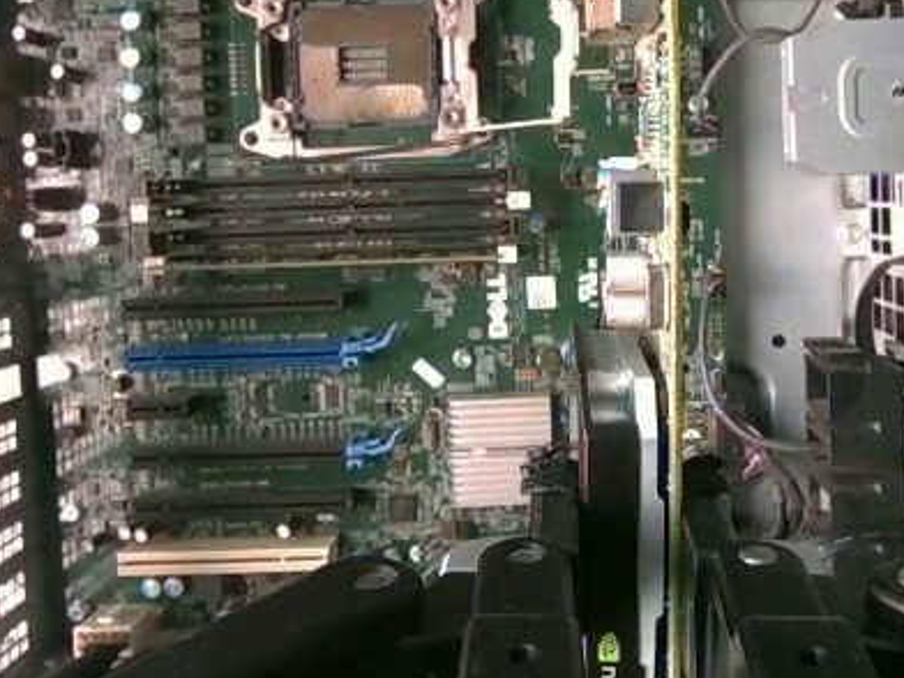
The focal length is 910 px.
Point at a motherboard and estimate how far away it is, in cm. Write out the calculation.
Pixel: (344, 178)
Edges: (29, 257), (711, 157)
Apparent size = sqrt((711 - 29)^2 + (257 - 157)^2) = 689 px
True size: about 28.3 cm
Depth = focal length * true size / apparent size = 910 * 28.3 / 689 = 37.4 cm
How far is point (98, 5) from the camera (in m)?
0.367
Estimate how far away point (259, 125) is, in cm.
36.6
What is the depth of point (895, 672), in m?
0.096
